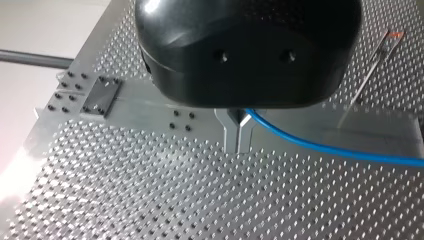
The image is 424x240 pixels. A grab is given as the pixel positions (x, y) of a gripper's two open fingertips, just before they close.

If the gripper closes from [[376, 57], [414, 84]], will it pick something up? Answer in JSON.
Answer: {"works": false, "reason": "misses"}

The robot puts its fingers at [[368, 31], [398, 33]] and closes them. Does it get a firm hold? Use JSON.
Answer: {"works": false, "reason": "misses"}

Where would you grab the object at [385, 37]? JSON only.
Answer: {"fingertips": [[369, 47], [400, 48]]}

